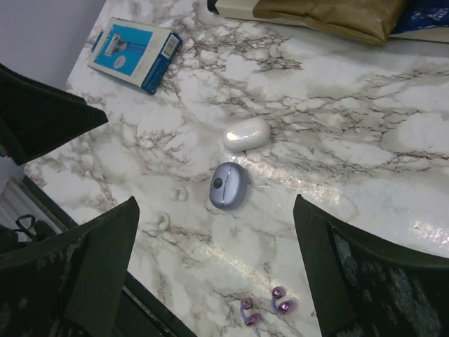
The gap from the gripper tips to the earbud @ (255, 317) is around 8.8 in.
